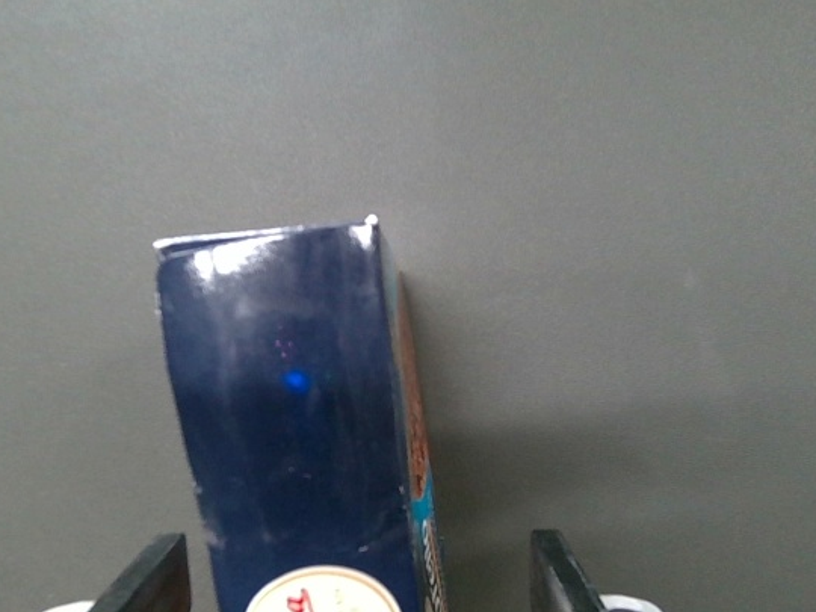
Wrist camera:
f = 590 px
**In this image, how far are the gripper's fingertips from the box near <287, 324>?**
approx 3.1 inches

